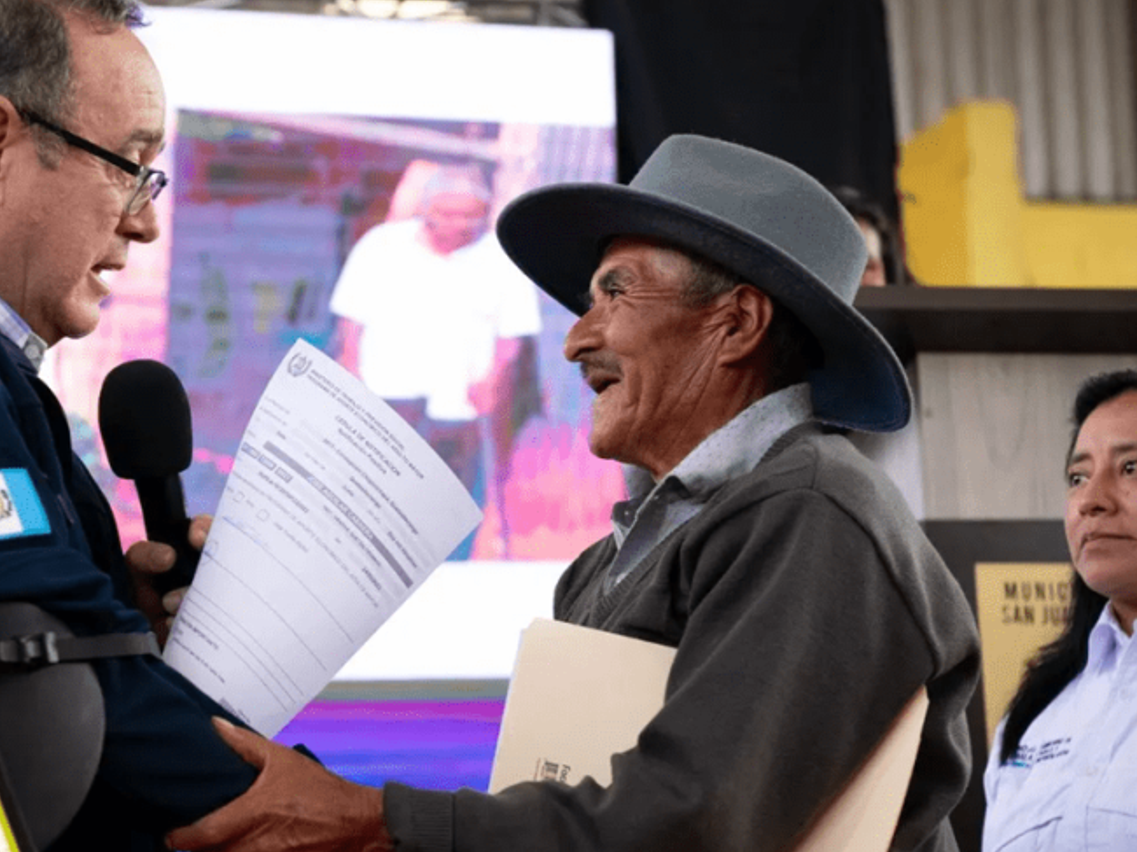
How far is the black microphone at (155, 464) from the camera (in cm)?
203.1
